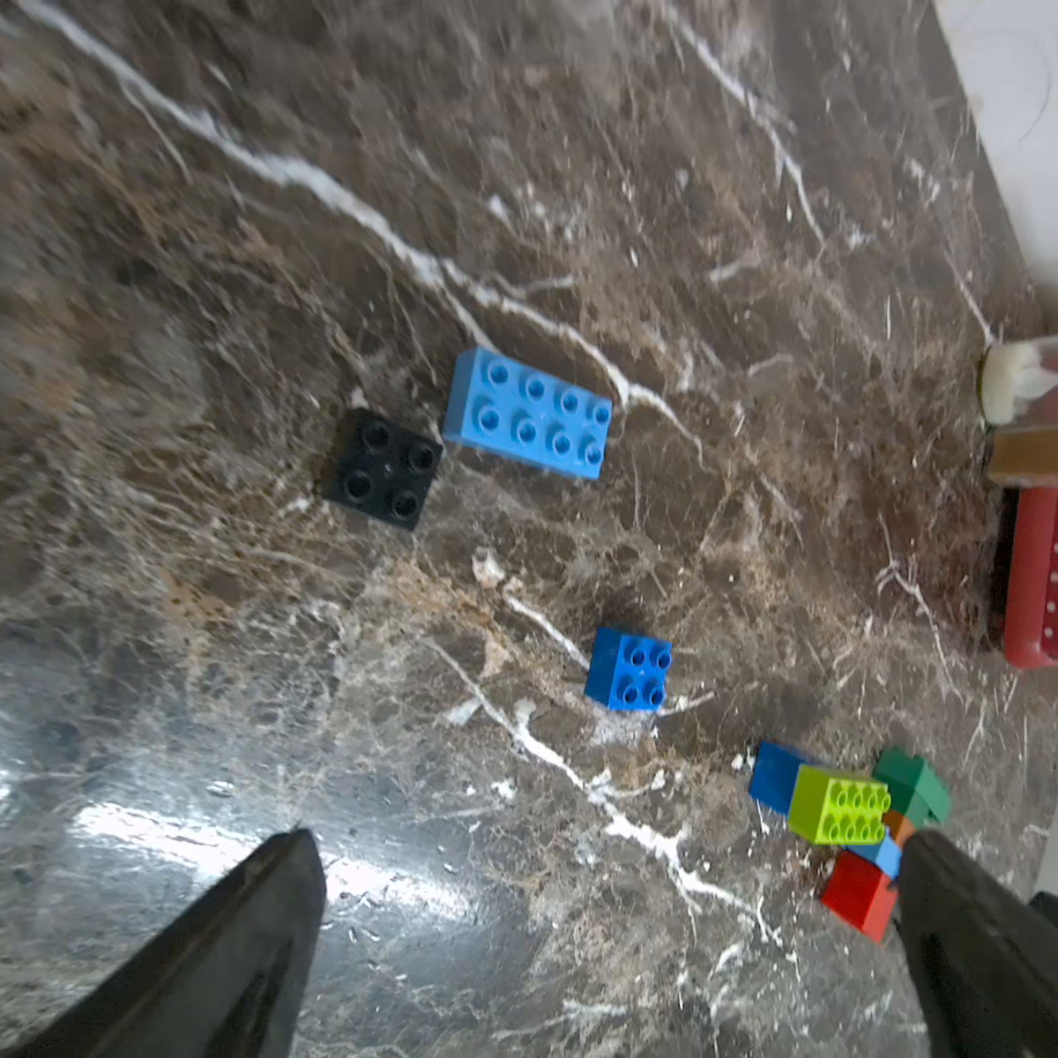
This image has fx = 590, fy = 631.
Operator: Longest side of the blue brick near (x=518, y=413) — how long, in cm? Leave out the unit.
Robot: 6.5
